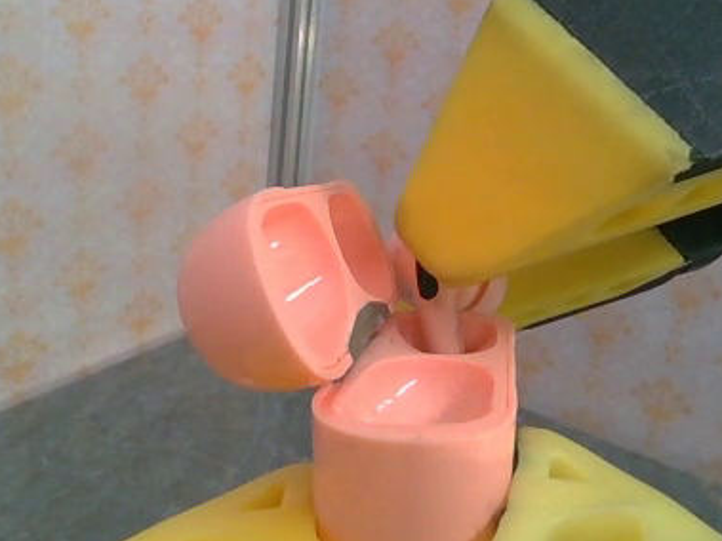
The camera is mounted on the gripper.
Q1. camera to the spot at pixel x=481, y=119 distance pls
A1. 100mm

Q2. what is distance of the spot at pixel x=136, y=113 to the camera
A2. 735mm

Q3. Is distance camera to the spot at pixel x=162, y=208 smaller than 2000mm? True or false?
A3. true

